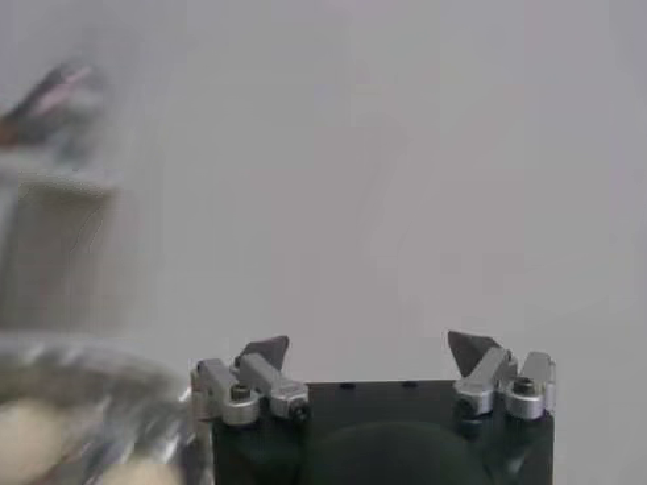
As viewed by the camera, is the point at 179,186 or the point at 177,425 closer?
the point at 177,425

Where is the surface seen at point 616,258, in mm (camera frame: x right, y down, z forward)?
(269, 15, 376)

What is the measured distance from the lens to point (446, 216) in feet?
1.52

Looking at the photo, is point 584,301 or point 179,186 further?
point 179,186

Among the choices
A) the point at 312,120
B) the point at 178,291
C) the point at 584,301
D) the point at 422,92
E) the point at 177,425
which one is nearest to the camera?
the point at 584,301

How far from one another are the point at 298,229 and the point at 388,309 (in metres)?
0.17

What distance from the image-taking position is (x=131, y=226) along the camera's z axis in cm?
74.9

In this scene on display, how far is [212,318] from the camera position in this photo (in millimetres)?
648

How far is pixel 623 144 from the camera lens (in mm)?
382

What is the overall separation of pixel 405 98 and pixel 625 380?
379 mm

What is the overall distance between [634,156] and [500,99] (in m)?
0.14

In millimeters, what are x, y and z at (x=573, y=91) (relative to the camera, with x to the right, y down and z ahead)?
(244, -147, 404)

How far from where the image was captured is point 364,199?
54.2 cm

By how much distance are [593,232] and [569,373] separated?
0.13 m

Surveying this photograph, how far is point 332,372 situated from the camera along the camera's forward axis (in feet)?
1.75

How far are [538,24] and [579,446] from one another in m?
0.41

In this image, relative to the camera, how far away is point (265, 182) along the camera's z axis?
0.63 m

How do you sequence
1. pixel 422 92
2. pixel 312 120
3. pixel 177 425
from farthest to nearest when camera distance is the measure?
pixel 312 120 → pixel 422 92 → pixel 177 425

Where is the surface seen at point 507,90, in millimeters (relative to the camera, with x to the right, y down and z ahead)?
(192, -158, 438)

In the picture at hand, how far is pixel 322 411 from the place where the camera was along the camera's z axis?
0.508 feet

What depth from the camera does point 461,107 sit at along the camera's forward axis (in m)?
0.47

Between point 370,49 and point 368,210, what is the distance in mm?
215

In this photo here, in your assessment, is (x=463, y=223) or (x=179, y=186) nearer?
(x=463, y=223)
